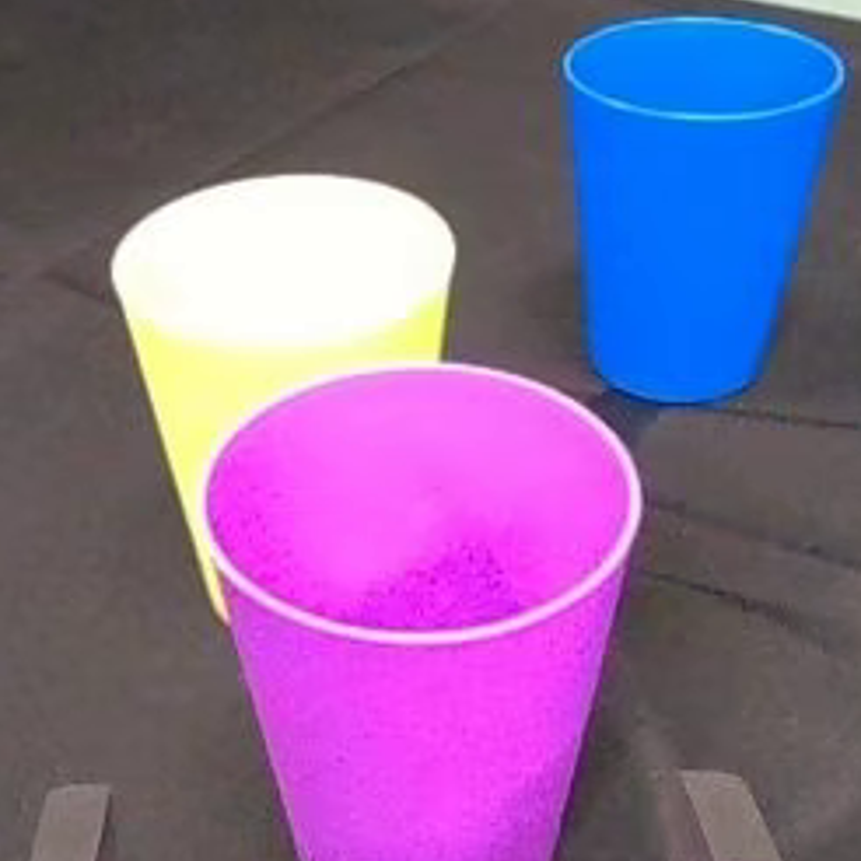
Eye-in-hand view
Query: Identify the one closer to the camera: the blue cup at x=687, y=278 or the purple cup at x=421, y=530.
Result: The purple cup
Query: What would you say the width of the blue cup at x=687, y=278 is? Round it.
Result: About 5 cm
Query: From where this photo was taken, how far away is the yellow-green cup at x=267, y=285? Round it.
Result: About 29 cm
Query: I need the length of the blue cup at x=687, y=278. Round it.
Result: About 10 cm
